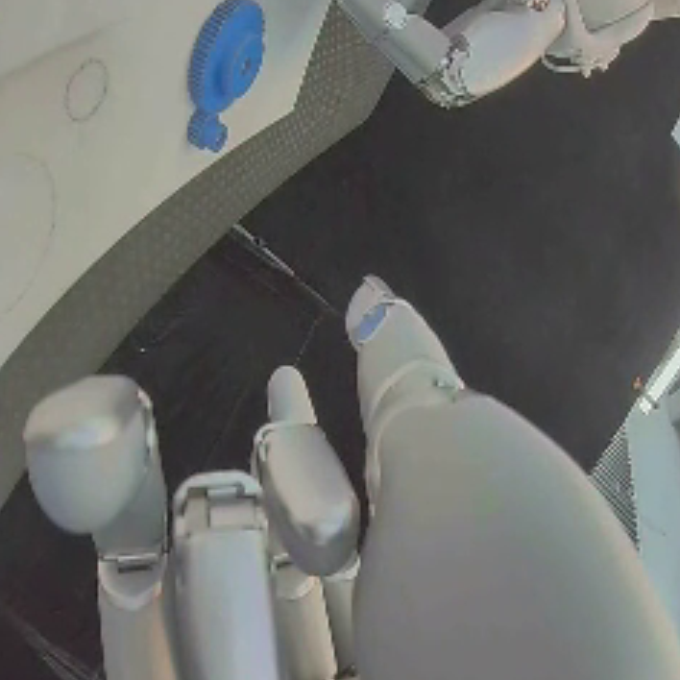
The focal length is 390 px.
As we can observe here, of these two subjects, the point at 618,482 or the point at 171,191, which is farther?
the point at 618,482

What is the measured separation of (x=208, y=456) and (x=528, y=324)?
33.72 inches

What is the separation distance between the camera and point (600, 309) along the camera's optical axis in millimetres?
941

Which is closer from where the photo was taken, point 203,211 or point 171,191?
point 171,191

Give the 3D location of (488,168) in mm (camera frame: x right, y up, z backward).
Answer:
(369, 370, -943)

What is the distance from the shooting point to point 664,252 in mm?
860

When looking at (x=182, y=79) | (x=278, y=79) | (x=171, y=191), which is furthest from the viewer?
(x=278, y=79)

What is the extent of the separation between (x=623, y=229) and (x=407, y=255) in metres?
0.608

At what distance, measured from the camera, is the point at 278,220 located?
3.561ft

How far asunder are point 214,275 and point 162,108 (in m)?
0.783

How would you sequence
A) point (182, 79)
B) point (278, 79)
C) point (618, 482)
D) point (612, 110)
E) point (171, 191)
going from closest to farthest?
point (182, 79) → point (171, 191) → point (278, 79) → point (612, 110) → point (618, 482)

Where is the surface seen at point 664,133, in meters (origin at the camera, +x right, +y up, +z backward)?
(0.849, 0.513, -0.796)

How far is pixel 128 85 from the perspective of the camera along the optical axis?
0.170m

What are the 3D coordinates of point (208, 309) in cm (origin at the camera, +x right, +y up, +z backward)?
(-30.9, 6.3, -90.7)

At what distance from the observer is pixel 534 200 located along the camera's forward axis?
3.051ft

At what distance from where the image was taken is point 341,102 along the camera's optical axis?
528 mm

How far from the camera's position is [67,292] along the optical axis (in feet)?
0.653

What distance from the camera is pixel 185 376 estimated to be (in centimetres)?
80.8

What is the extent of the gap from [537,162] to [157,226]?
3.122 feet

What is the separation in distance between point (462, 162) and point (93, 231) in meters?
0.933

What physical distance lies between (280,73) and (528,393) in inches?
38.97

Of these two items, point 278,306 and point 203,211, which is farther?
point 278,306

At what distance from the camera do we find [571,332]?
97.4cm
